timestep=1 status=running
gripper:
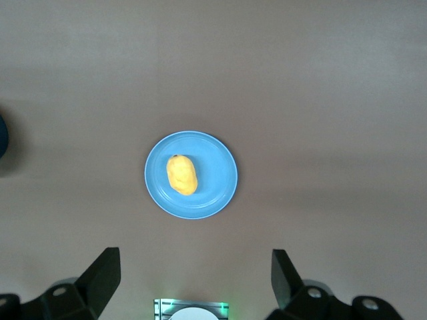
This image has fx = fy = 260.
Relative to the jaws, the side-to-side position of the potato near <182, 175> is 52 millimeters to the left.
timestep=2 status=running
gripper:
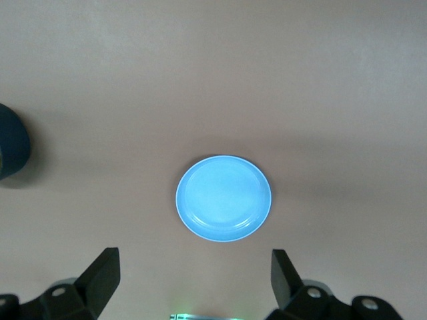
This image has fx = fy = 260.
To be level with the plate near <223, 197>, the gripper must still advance 384 millimeters.
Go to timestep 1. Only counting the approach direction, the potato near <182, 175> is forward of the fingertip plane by 350 millimeters.
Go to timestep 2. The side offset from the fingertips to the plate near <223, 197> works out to 33 millimeters to the right.
